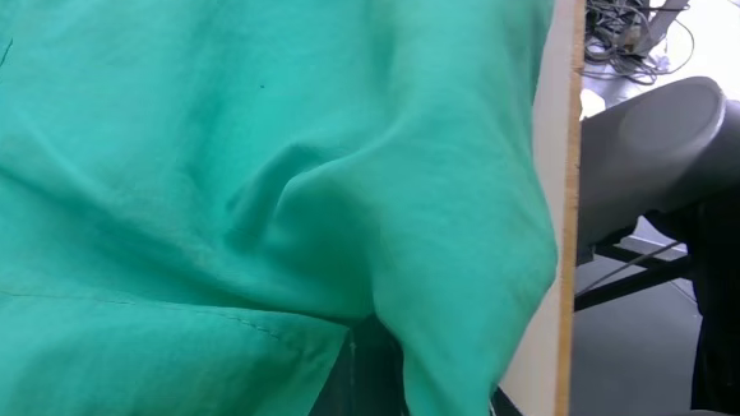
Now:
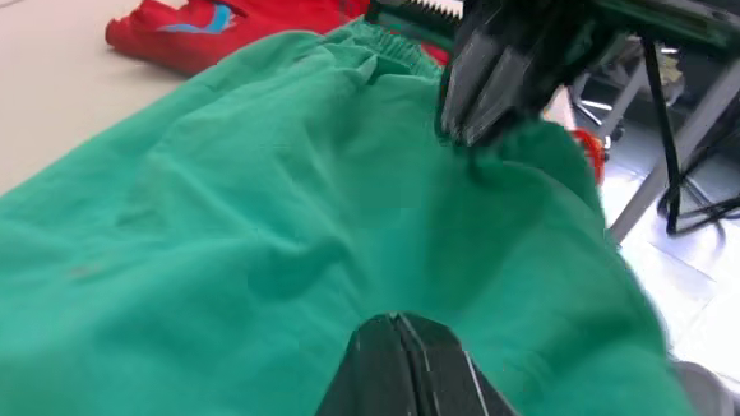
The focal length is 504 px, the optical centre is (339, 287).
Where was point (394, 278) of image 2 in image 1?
out of view
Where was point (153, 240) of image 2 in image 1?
out of view
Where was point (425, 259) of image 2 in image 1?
out of view
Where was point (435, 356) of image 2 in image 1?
on the gripper
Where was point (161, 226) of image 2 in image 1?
out of view
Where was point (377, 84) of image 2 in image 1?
out of view
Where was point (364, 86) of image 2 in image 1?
out of view
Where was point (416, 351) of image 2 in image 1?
on the gripper
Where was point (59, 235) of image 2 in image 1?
out of view
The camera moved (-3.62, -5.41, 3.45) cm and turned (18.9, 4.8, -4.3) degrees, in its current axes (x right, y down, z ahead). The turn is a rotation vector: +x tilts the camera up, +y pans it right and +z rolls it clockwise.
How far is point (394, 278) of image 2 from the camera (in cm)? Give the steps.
In image 1: out of view, so can't triangulate
Estimated depth: about 14.4 cm
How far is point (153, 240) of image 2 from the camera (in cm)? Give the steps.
In image 1: out of view, so can't triangulate
Estimated depth: about 13.6 cm
